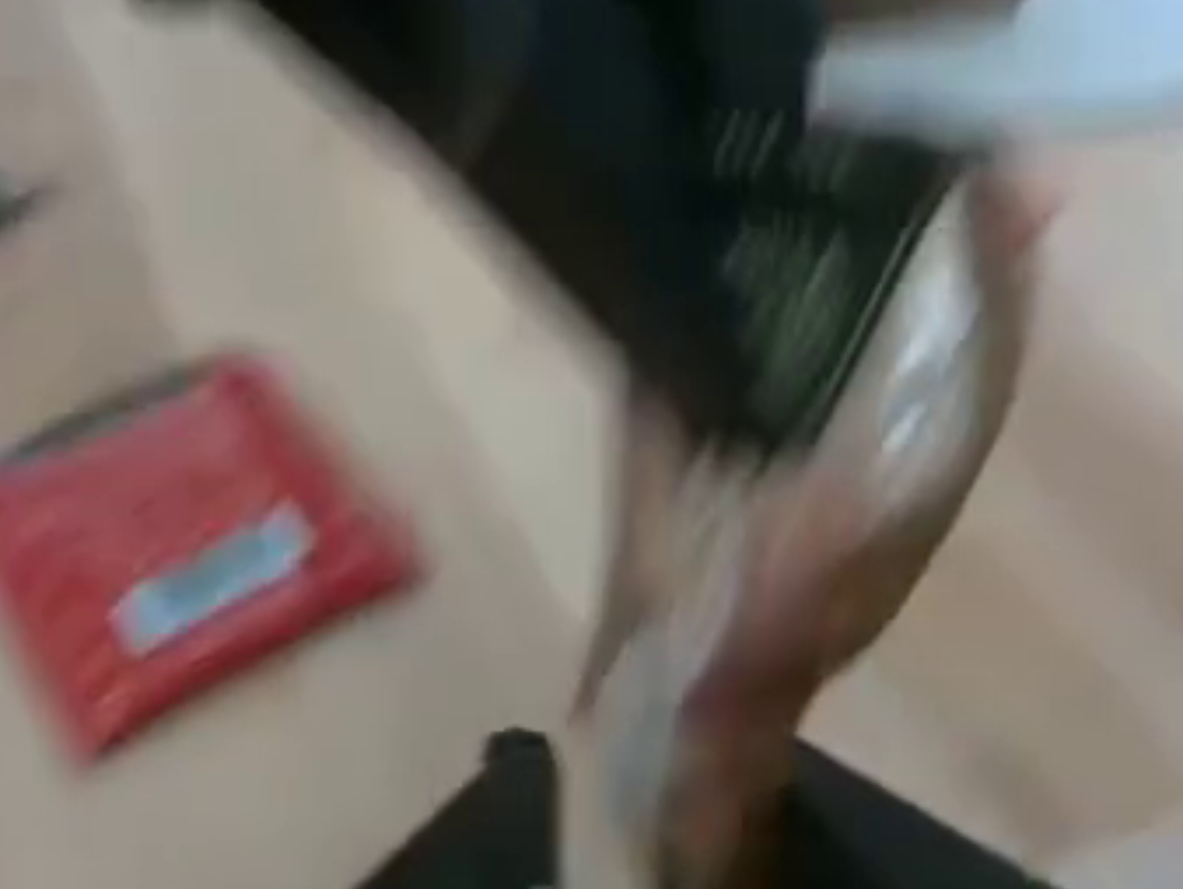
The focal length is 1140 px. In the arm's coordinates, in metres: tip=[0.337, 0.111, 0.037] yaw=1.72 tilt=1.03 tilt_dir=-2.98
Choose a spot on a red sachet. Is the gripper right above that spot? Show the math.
Red sachet: at (176, 540)
Going straight down, the gripper lands at: (659, 778)
Error right in the picture ≈ -0.076 m
Error up in the picture ≈ 0.076 m
Picture right, in the arm's axes = (cos(yaw), sin(yaw)) = (cos(1.72), sin(1.72)) = (-0.149, 0.989)
Picture up, in the arm's axes = (-sin(yaw), cos(yaw)) = (-0.989, -0.149)
Move = error right × picture right + error up × picture up = -0.076 × (-0.149, 0.989) + 0.076 × (-0.989, -0.149) = (-0.064, -0.086) m
Goal = tip + move = (0.337, 0.111) + (-0.064, -0.086) = (0.273, 0.025) m
Length of the move = √((-0.064)² + (-0.086)²) = 0.107 m
Lined up (within 0.02 m)? 0.107 ≥ 0.02, so no
